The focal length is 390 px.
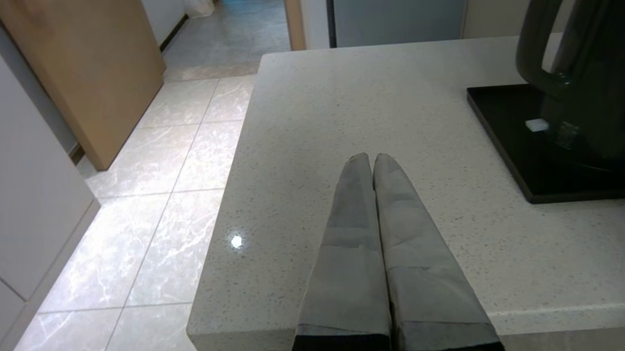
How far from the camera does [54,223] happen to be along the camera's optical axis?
1.568 m

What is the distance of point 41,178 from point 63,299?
18.29 inches

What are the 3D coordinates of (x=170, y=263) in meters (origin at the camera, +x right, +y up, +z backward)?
(-0.554, -0.346, -1.533)

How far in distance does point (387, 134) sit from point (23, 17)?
5.667 ft

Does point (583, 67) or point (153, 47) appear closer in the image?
point (583, 67)

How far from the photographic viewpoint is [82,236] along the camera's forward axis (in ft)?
5.584

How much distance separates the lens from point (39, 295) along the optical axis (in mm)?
1467

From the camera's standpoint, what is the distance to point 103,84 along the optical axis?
2123 mm

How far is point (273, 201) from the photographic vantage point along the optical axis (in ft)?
1.506

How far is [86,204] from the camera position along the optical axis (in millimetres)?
1740

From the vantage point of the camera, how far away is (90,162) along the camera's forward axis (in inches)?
82.93

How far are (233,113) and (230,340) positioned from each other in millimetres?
2226

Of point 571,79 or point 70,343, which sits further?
point 70,343

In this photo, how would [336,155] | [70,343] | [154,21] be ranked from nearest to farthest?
[336,155] < [70,343] < [154,21]

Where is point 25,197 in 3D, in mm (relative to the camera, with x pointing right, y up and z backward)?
(-1033, -82, -1446)

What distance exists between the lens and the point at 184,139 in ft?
7.427

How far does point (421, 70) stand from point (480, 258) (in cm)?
41.8

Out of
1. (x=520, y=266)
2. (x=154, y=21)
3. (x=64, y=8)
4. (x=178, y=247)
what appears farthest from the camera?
(x=154, y=21)

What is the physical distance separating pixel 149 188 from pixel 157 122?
27.09 inches

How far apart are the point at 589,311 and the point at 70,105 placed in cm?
206.3

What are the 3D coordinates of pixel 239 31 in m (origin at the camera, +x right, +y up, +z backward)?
(-0.674, 1.352, -3.696)

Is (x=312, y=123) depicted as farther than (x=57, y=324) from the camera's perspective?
No

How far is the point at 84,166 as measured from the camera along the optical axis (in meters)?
2.096
